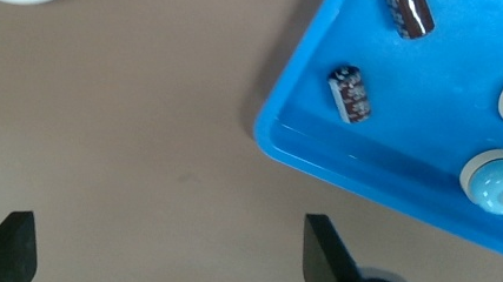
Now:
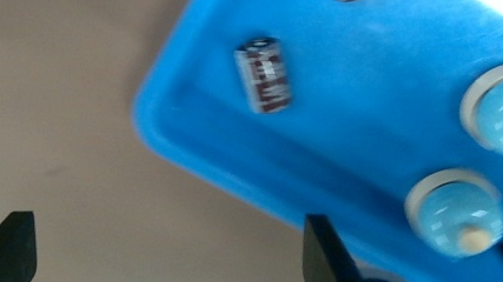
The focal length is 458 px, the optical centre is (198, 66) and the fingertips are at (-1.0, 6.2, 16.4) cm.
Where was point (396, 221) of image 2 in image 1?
[454, 192]
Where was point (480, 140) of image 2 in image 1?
out of view
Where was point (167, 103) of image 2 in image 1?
[279, 121]
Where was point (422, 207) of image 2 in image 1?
[473, 180]
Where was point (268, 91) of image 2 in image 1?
[356, 107]
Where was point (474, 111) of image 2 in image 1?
out of view
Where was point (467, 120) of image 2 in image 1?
out of view
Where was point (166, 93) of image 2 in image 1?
[278, 113]
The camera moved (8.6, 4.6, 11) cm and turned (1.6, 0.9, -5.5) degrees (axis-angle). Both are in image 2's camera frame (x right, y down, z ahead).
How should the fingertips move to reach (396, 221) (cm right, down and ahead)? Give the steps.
Same point in image 1: (454, 192)
Lens distortion: small
Without the rotation = (454, 192) rotated by (-1.6, -0.9, 5.5) degrees = (433, 228)
Parallax in x = 433 - 396 = 37 px
Pixels from centre = 433 - 198 = 235 px
Depth = (focal length × move right - pixels from centre × move ahead) / parallax = (458 × 8.6 - 235 × 11) / 37 = (3938.8 - 2585) / 37 = 1353.8 / 37 = 36.6 cm
Right of the camera ≈ 16.0 cm
Down from the camera ≈ 12.5 cm
From the fingertips = (right, down, depth) - fingertips = (16.0, 12.5, 36.6) - (-1.0, 6.2, 16.4) = (17.0, 6.3, 20.2) cm
If I closed now, would that point be between the fingertips? no
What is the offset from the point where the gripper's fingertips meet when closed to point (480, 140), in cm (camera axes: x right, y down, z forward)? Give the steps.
Same point in image 1: out of view, so can't triangulate
Estimated depth ≈ 31.9 cm
Right of the camera ≈ 19.9 cm
Down from the camera ≈ 5.3 cm
From the fingertips = (right, down, depth) - fingertips = (19.9, 5.3, 31.9) - (-1.0, 6.2, 16.4) = (20.9, -0.9, 15.5) cm
If I closed now, would that point be between the fingertips? no
